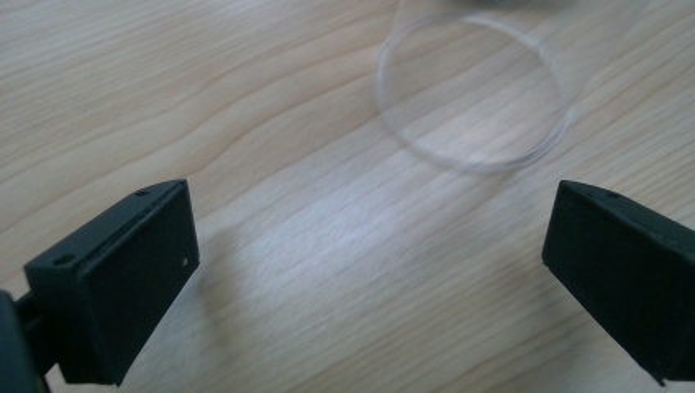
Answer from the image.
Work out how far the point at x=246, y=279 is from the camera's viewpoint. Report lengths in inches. 4.1 inches
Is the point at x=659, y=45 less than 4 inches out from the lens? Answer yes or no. No
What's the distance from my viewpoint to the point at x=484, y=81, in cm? 13.1 centimetres
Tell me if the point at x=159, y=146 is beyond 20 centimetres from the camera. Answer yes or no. No
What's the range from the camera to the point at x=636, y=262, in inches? 2.5 inches
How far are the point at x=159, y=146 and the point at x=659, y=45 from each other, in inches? 7.5 inches
